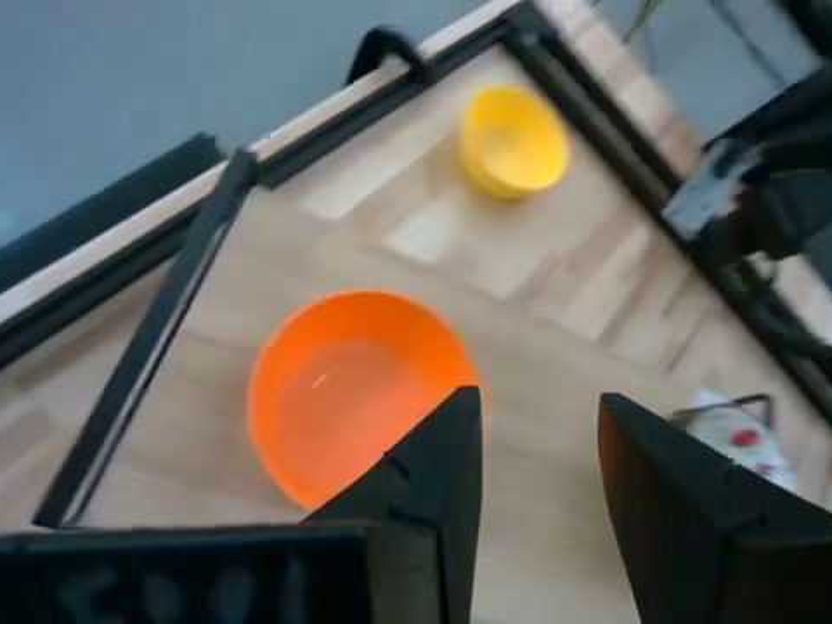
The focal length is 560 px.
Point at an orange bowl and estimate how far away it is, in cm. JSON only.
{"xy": [352, 396], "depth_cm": 31.8}
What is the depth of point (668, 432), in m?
0.087
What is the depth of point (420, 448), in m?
0.078
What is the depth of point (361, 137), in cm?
54.8
